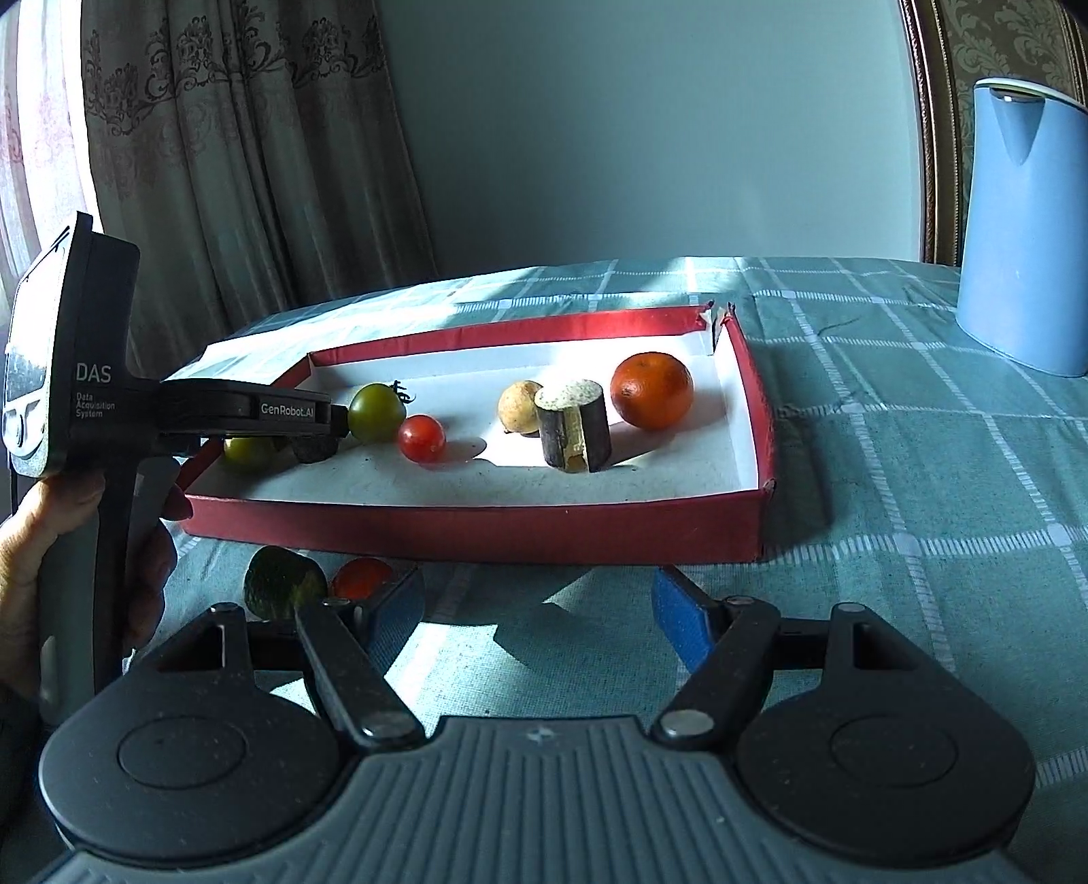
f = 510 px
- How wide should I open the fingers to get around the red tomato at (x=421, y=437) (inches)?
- approximately 1.0 inches
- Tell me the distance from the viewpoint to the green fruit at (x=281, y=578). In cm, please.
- approximately 17.6 centimetres
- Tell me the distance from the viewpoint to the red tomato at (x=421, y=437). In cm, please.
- approximately 26.3 centimetres
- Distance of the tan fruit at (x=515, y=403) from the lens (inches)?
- approximately 10.5 inches
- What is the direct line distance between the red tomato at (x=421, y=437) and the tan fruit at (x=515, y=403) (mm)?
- approximately 53 millimetres
